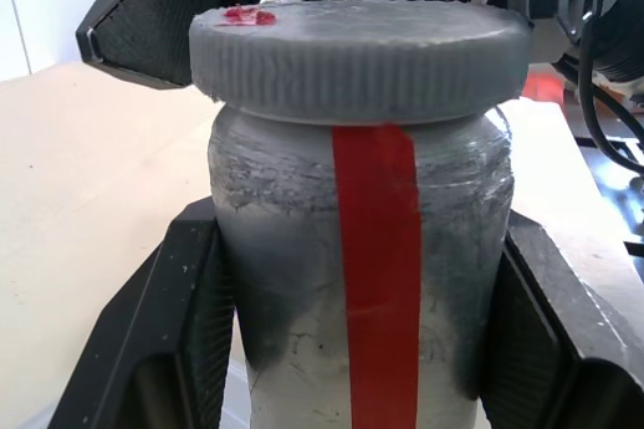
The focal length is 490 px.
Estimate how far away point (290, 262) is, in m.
0.066
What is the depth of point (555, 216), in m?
0.368
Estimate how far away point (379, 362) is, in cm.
6.8
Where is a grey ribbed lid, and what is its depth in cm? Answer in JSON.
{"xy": [332, 62], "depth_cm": 5.6}
